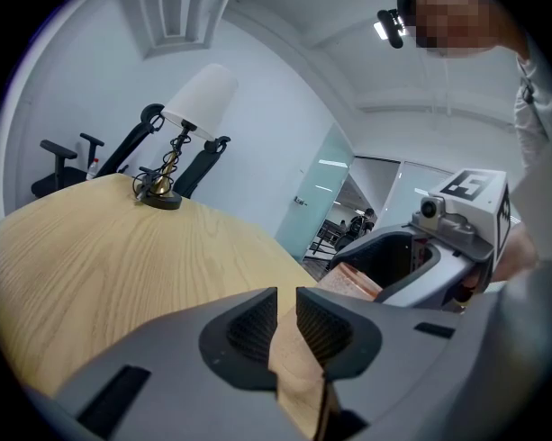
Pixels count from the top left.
Would you say the spot at [260, 193] is behind the spot at [199, 299], depth-wise, from the camera's view? Write 1 for yes and 0 for no. 1
Give the depth of the spot at [221, 177] relative to the camera. No need to be exact. 1.4 meters
Identify whichever of the spot at [347, 152] and the spot at [224, 291] lies farther from the camera. the spot at [347, 152]
Which is nearest the camera out of the spot at [396, 222] and the spot at [350, 140]? the spot at [396, 222]
Measure the straight-line distance from the spot at [396, 222] to the spot at [260, 193]. No need to be exact. 1.9 meters
Next, the distance between the spot at [221, 177] and the spot at [224, 291]. No need to be exact. 1.4 meters
